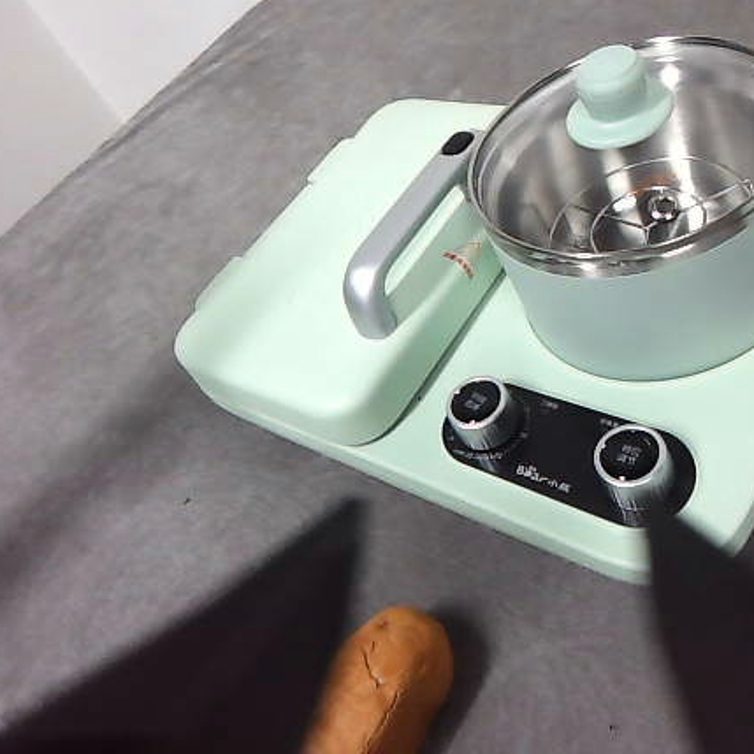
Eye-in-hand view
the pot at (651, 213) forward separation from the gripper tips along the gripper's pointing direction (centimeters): 27
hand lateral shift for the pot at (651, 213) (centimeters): right by 7
